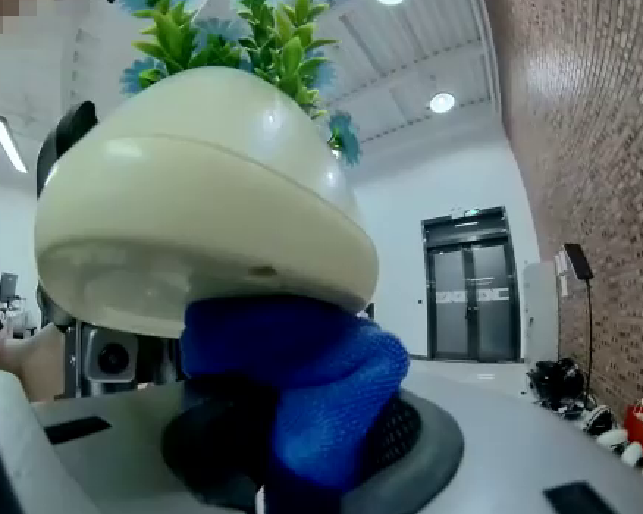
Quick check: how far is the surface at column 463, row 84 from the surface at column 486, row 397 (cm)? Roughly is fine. 626 centimeters
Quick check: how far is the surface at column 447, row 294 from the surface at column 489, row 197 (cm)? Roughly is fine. 239 centimeters
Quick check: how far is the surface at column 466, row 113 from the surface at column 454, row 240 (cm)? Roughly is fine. 341 centimeters
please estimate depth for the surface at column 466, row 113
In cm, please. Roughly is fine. 454 centimeters
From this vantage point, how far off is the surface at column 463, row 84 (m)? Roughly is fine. 3.88 meters
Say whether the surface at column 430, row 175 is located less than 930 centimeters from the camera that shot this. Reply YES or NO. YES
